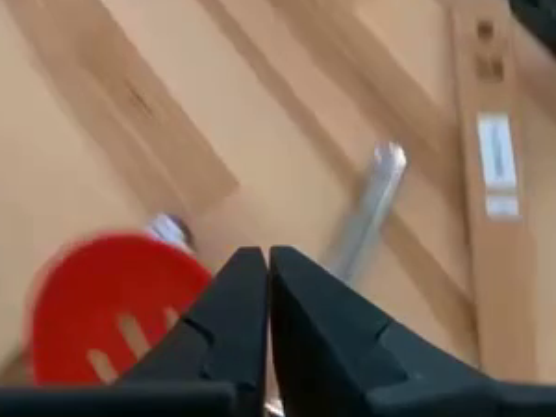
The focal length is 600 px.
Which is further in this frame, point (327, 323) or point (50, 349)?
point (50, 349)

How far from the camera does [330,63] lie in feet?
0.865

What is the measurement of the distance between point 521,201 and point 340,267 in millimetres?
76

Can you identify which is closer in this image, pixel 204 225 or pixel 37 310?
pixel 37 310

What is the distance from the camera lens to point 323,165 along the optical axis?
0.834ft

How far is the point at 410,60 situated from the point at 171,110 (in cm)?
10.6

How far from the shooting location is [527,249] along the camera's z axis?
0.245 meters

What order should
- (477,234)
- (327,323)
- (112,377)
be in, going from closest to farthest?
(327,323) → (112,377) → (477,234)

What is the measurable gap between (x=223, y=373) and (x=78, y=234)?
19.9cm

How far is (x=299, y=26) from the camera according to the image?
0.267m

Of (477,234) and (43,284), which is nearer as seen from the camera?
(43,284)

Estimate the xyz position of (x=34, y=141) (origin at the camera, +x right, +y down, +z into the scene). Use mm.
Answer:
(-107, -29, 253)

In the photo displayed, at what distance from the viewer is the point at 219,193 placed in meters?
0.251

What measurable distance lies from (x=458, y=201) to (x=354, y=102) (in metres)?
0.059

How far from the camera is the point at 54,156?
0.825ft

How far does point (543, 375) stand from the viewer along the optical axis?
0.789ft

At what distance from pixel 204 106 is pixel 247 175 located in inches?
1.42

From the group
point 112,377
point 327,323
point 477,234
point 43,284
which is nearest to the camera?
point 327,323

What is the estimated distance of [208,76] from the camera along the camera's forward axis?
0.857 feet

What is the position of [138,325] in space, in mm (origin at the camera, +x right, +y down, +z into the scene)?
(-51, 42, 215)

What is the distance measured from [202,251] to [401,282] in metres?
0.080

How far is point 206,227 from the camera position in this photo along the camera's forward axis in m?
0.248

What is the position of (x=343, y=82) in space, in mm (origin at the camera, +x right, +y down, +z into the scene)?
(28, -55, 262)
